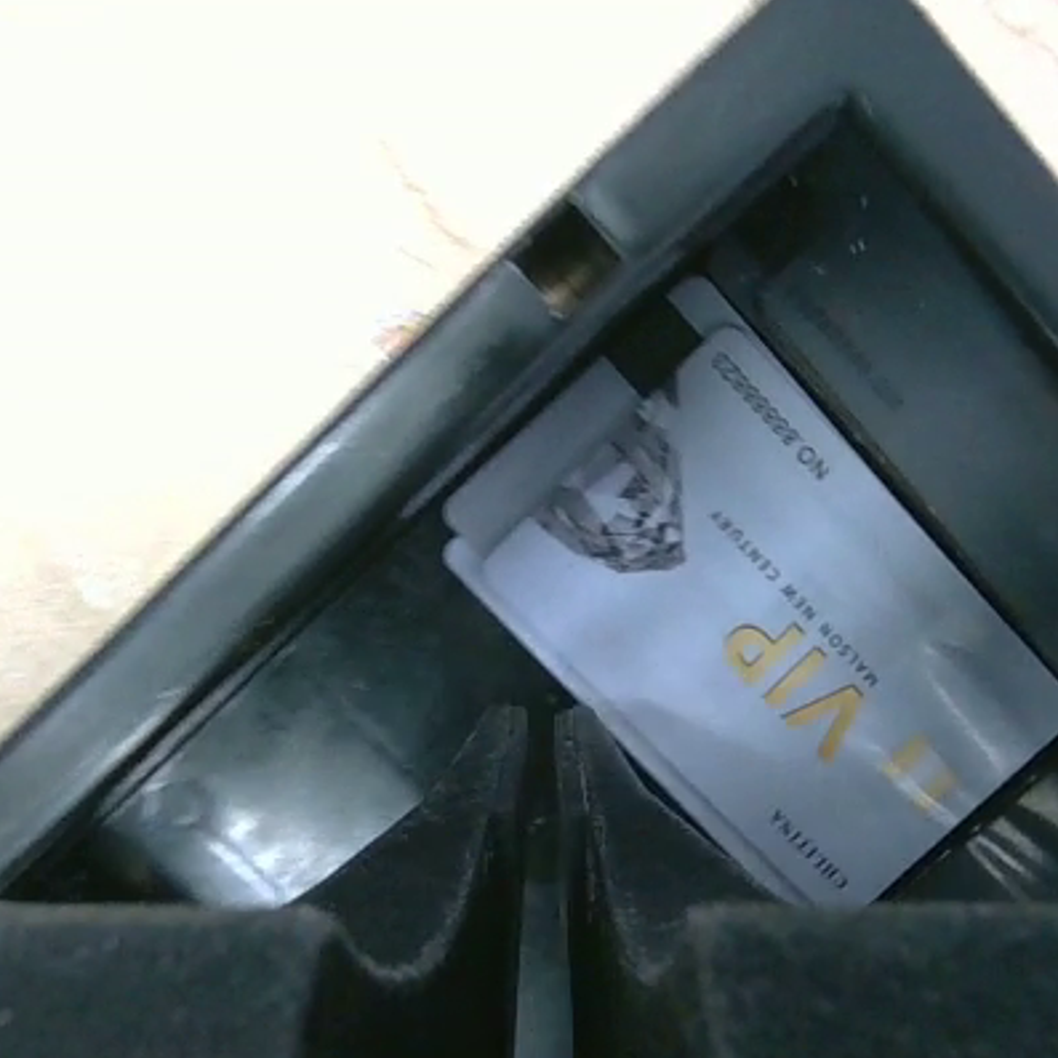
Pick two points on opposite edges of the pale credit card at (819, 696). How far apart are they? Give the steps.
Real span ≈ 8.3 cm
Edges: (600, 447), (942, 835)
Apparent span = √((942 − 600)² + (835 − 447)²) = 517 px
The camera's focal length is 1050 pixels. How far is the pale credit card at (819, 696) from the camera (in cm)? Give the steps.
Depth = focal length × real span / apparent span = 1050 × 8.3 / 517 = 16.9 cm
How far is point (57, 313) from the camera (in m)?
0.159
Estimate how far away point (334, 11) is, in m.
0.153
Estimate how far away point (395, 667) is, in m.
0.167
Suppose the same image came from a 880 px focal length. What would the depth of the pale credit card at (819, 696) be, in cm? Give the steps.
Depth = focal length × real span / apparent span = 880 × 8.3 / 517 = 14.1 cm
